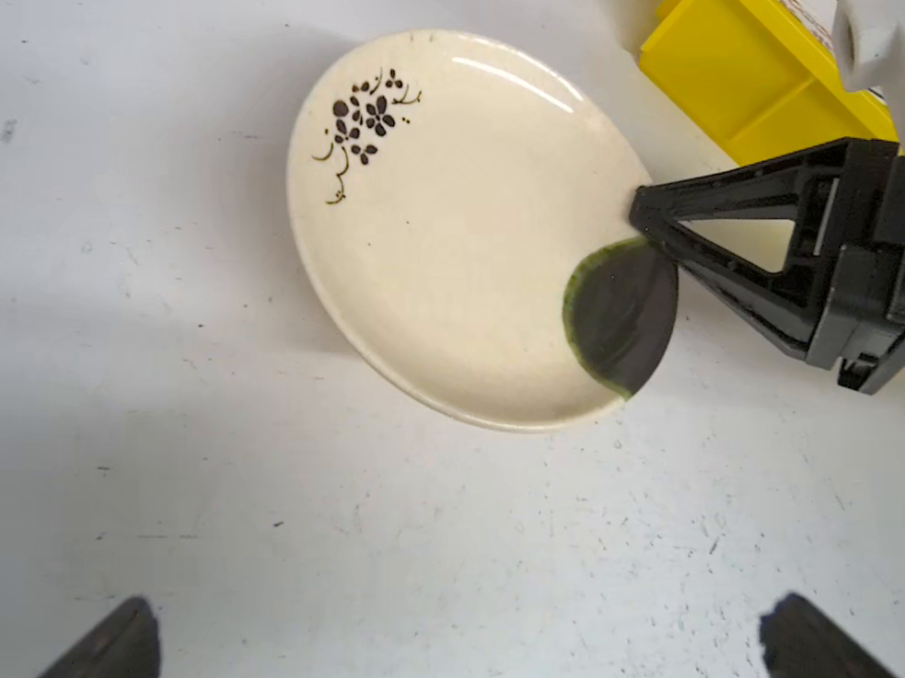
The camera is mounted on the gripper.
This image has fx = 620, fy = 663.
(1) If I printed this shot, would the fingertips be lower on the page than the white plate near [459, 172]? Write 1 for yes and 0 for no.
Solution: 1.
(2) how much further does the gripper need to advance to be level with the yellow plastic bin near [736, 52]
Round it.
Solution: 40 centimeters.
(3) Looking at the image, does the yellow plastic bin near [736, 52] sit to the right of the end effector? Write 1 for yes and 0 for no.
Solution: 1
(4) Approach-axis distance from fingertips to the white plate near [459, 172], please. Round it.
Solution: 16 centimeters.
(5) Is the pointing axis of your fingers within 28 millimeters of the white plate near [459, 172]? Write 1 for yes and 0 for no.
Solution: 1
